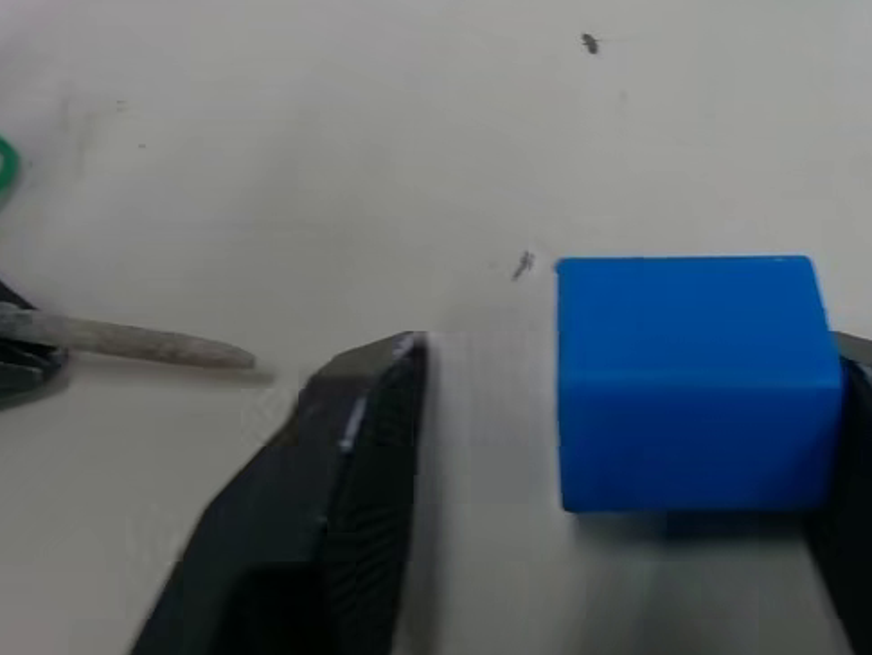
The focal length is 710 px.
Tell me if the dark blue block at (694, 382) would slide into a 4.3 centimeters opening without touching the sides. yep
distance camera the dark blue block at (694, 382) 7.3 centimeters
